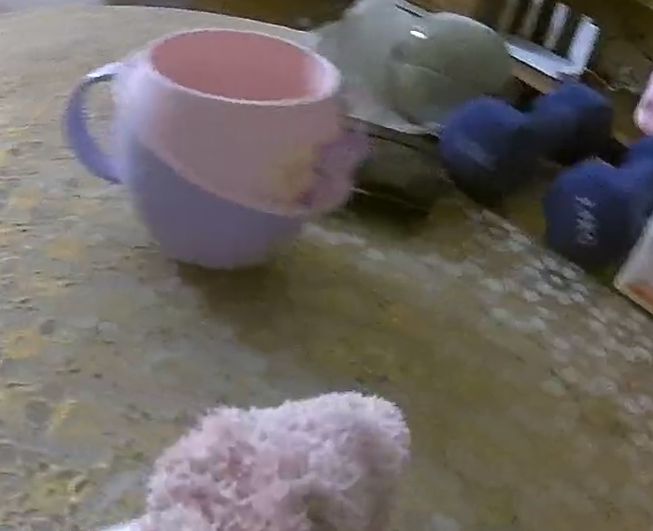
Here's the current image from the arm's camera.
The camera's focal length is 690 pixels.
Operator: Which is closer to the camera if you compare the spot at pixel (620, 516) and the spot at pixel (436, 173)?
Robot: the spot at pixel (620, 516)
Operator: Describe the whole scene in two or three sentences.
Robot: A slightly blurry view looks across a table with a faded floral pattern, where a two-tone pink and purple mug stands toward the left. Behind it are a grey-green cap and dark blue dumbbell-shaped objects on the right. A fluffy pale pink object pokes up from the bottom edge.
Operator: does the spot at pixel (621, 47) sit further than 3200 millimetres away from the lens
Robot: nope
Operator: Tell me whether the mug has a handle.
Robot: Yes, it does.
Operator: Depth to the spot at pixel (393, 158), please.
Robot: 410 millimetres
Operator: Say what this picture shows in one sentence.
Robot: A pink and purple mug stands on a patterned tabletop, with a grey-green cap and blue dumbbell-shaped objects behind it and something fluffy and pink in the foreground.
